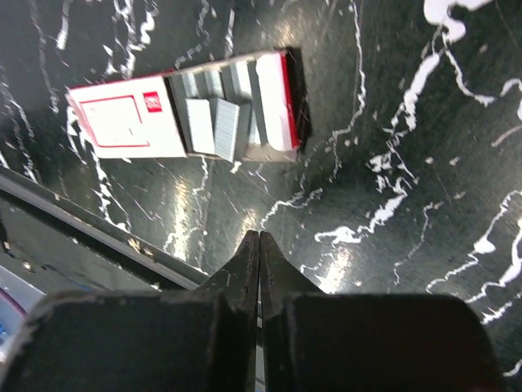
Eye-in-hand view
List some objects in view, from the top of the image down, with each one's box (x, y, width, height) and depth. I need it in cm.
white and red box: [67, 51, 232, 111], 15.8 cm
gray rectangular block: [214, 99, 37, 63], 13.7 cm

